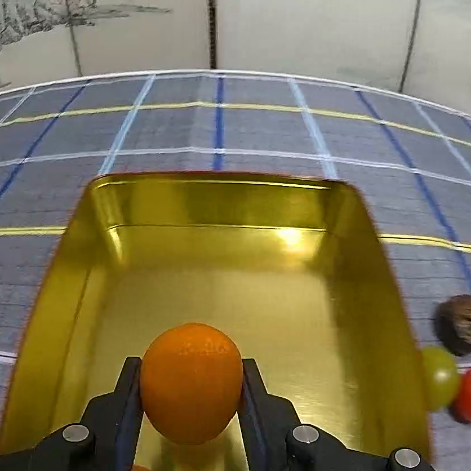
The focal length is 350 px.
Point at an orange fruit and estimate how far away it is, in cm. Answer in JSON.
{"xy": [191, 369], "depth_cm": 9.9}
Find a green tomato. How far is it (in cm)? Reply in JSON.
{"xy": [441, 374], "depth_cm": 13.6}
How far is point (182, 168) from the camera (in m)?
0.296
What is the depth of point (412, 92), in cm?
66.7
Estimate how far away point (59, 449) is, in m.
0.068
